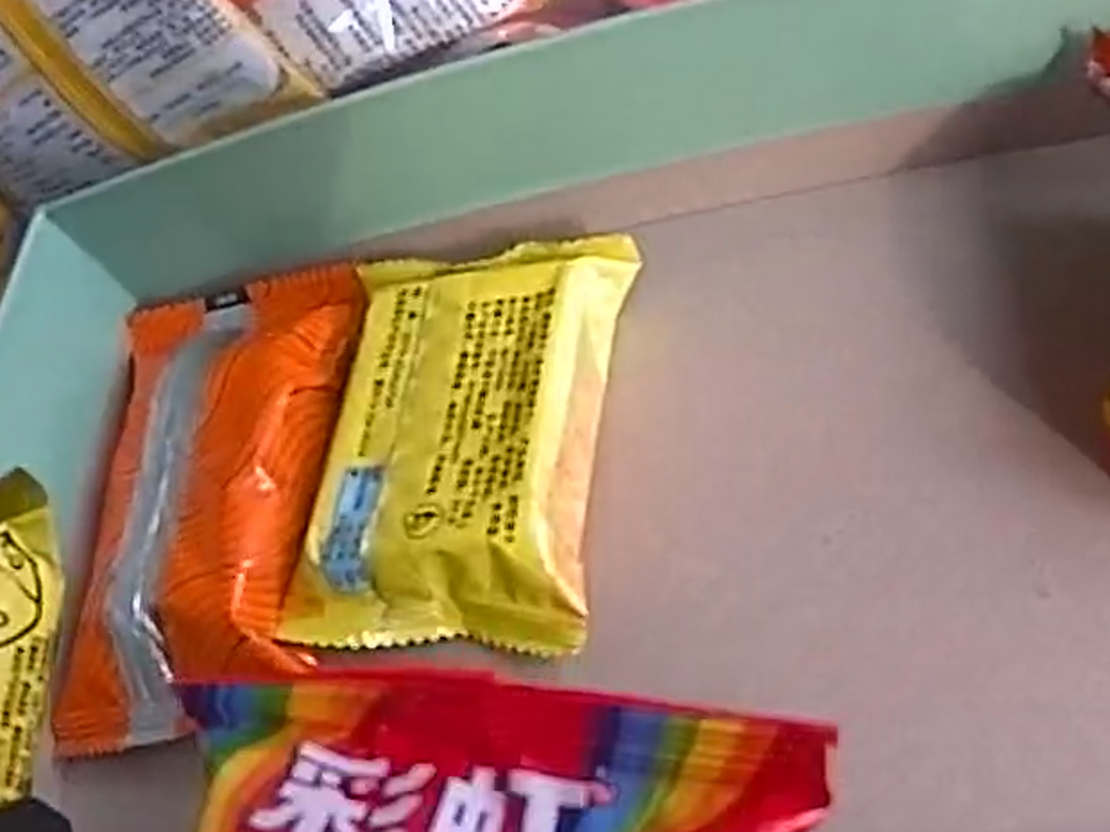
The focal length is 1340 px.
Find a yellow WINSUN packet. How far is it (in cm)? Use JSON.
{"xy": [455, 480], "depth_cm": 25.1}
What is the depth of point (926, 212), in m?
0.252
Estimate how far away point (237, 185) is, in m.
0.294
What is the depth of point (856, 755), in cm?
21.1
